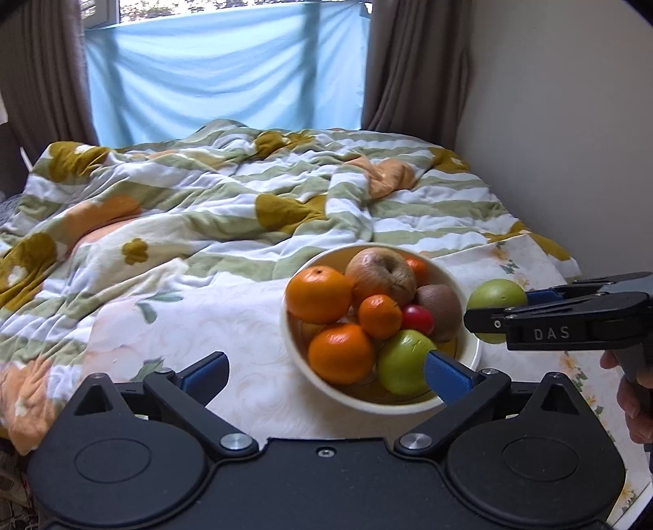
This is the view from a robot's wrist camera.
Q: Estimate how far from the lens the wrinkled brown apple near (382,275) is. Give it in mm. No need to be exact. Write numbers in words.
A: two hundred sixty-one millimetres
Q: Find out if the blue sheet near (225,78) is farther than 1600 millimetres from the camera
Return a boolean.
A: false
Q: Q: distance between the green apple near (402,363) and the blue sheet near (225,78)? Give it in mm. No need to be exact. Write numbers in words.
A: one thousand three hundred fifty-six millimetres
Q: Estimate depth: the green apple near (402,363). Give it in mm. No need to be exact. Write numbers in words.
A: two hundred twenty-three millimetres
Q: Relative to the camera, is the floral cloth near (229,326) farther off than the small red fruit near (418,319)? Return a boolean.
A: true
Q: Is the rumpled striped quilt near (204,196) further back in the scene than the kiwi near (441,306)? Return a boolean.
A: true
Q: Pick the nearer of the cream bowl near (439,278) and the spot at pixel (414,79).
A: the cream bowl near (439,278)
